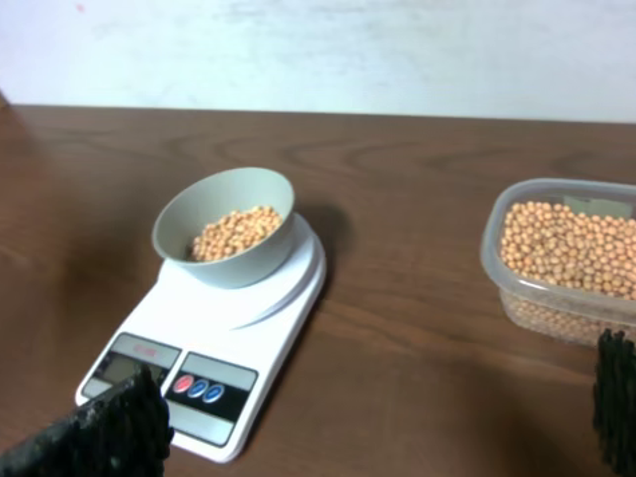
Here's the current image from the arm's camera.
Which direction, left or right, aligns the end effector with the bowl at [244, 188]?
Left
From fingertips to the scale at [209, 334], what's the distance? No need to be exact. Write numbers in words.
Twenty-nine centimetres
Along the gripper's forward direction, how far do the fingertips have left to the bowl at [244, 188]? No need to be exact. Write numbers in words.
Thirty-two centimetres
